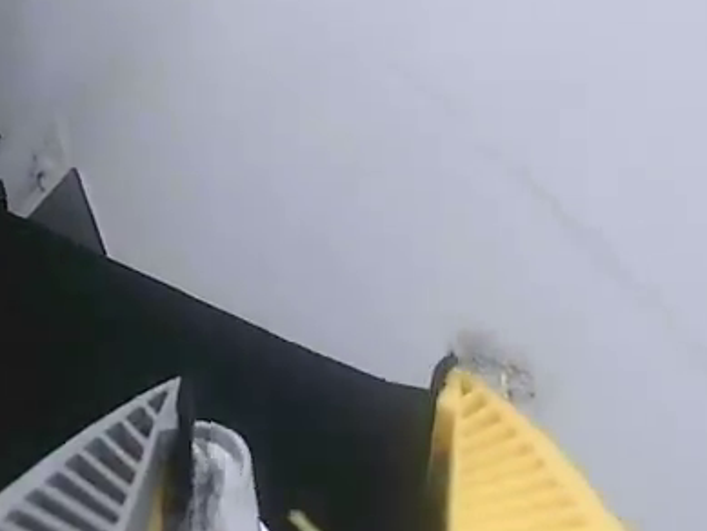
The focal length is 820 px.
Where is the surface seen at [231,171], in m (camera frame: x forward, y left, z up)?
(1.020, 0.152, 0.117)

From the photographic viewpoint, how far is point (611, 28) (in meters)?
0.750

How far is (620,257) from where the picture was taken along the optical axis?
0.732m

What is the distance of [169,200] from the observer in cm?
106.3

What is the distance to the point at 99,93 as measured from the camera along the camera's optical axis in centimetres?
116.6

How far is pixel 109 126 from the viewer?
1144mm

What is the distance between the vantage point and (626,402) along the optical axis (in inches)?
27.90

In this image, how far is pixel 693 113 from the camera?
27.57 inches

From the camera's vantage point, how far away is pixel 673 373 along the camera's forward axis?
2.259 feet

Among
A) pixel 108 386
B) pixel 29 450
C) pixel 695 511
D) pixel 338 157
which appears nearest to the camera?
pixel 29 450

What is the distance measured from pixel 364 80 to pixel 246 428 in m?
0.484

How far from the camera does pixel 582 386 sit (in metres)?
0.733

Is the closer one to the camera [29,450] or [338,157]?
[29,450]

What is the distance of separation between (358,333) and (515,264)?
18.2 cm

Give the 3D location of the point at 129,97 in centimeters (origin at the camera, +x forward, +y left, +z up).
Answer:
(113.1, 31.3, 23.6)

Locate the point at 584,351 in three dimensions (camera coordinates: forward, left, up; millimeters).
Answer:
(738, -197, -74)

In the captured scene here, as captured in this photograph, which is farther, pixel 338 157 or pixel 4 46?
pixel 4 46

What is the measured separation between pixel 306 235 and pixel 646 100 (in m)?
0.384

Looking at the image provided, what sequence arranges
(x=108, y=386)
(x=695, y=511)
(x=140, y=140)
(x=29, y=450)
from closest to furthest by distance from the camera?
(x=29, y=450) < (x=108, y=386) < (x=695, y=511) < (x=140, y=140)

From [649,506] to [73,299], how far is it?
47.3cm

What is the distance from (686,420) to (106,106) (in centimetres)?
85.0

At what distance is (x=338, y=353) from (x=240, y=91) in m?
0.369

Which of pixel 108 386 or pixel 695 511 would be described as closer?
pixel 108 386
